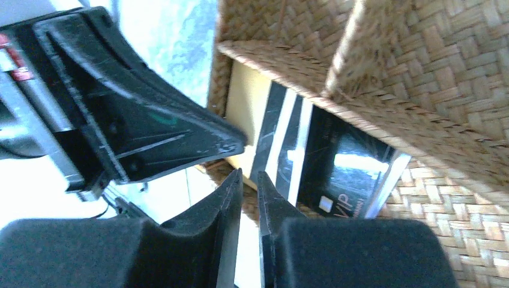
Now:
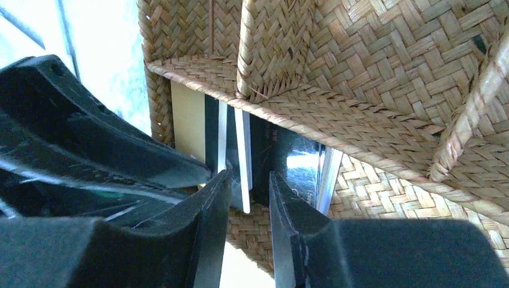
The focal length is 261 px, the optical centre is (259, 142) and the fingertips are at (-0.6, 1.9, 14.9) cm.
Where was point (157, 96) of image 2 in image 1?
[218, 78]
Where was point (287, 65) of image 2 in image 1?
[369, 67]
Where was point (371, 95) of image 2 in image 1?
[456, 112]
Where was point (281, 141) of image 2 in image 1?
[340, 145]
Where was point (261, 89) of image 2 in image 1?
[343, 90]
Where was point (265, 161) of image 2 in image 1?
[317, 160]
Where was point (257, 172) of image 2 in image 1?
[306, 169]
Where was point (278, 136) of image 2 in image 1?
[337, 139]
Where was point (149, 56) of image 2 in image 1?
[220, 35]
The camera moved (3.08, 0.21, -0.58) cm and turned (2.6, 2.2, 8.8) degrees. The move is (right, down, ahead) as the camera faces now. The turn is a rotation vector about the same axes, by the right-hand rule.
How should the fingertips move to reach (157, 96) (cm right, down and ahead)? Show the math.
In image 1: (218, 78)
Lens distortion: small
With the camera's turn undone = (218, 78) rotated by (-2.6, -2.2, -8.8) degrees = (200, 98)
Parallax in x = 200 - 157 = 43 px
Pixels from centre = 200 - 259 = -59 px
Depth = (focal length * move right - pixels from centre * move ahead) / parallax = (261 * 3.08 - (-59) * (-0.58)) / 43 = (803.88 - 34.22) / 43 = 769.66 / 43 = 17.9 cm
Right of the camera = (x - centre x) * depth / focal length = (157 - 259) * 17.9 / 261 = -7.0 cm
Down from the camera = (y - centre y) * depth / focal length = (96 - 142) * 17.9 / 261 = -3.2 cm
Offset = (right, down, depth) - fingertips = (-7.0, -3.2, 17.9) - (-0.6, 1.9, 14.9) = (-6.4, -5.1, 3.0) cm
Between the fingers? no
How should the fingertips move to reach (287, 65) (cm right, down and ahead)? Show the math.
In image 1: (369, 67)
Lens distortion: small
With the camera's turn undone = (369, 67) rotated by (-2.6, -2.2, -8.8) degrees = (345, 66)
Parallax in x = 345 - 287 = 58 px
Pixels from centre = 345 - 259 = 86 px
Depth = (focal length * move right - pixels from centre * move ahead) / parallax = (261 * 3.08 - 86 * (-0.58)) / 58 = (803.88 - (-49.88)) / 58 = 853.76 / 58 = 14.7 cm
Right of the camera = (x - centre x) * depth / focal length = (287 - 259) * 14.7 / 261 = 1.6 cm
Down from the camera = (y - centre y) * depth / focal length = (65 - 142) * 14.7 / 261 = -4.3 cm
Offset = (right, down, depth) - fingertips = (1.6, -4.3, 14.7) - (-0.6, 1.9, 14.9) = (2.2, -6.2, -0.2) cm
Between the fingers? no
